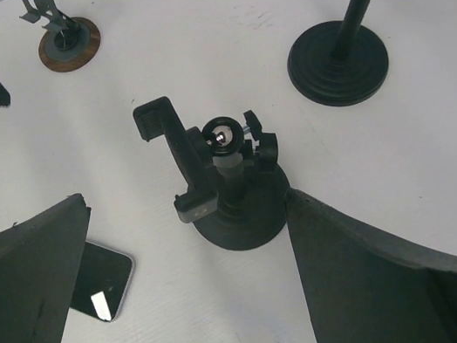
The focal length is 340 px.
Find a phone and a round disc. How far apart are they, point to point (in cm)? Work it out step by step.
Phone: at (105, 269), depth ~ 36.8 cm
Round disc: at (330, 81), depth ~ 38.7 cm
Gap in the image plane ~ 32.7 cm
Depth gap = 38.7 - 36.8 = 1.9 cm
Total distance = sqrt(gap in the image plane**2 + depth gap**2) = sqrt(32.7**2 + 1.9**2) = 32.8 cm
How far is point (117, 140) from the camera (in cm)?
42.5
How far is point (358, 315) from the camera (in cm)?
8.7
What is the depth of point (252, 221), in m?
0.349
